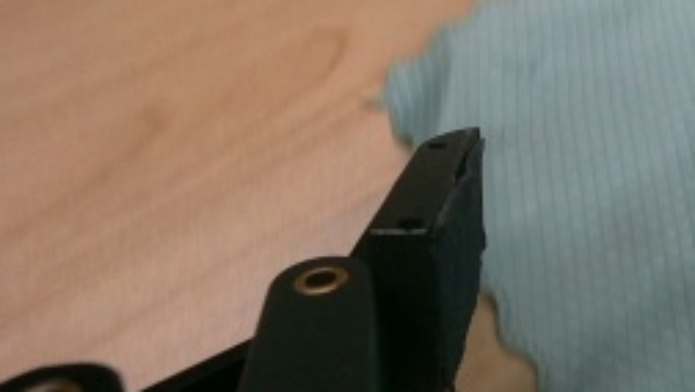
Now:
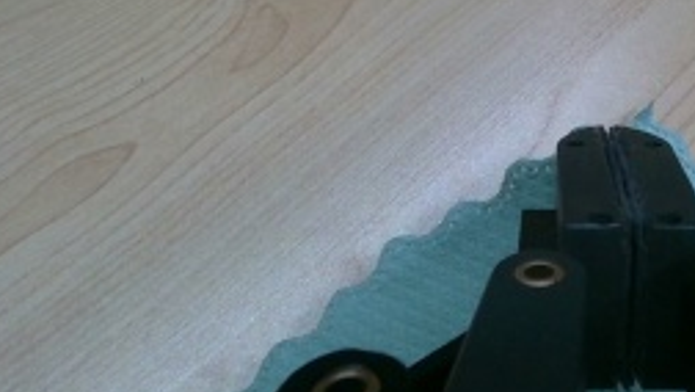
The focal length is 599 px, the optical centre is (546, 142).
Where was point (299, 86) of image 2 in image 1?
out of view
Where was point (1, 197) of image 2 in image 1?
out of view
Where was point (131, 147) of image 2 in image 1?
out of view
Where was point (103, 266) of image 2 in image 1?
out of view
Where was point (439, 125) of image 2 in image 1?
out of view
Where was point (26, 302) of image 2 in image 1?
out of view
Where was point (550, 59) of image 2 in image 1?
out of view
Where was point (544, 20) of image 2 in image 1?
out of view
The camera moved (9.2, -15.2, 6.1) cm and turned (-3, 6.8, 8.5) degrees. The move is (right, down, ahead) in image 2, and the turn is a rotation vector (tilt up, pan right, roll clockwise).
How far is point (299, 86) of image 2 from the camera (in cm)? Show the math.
Same point in image 1: out of view, so can't triangulate
Estimated depth ≈ 15.0 cm
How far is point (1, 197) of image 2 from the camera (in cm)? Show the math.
Same point in image 1: out of view, so can't triangulate
Estimated depth ≈ 13.2 cm
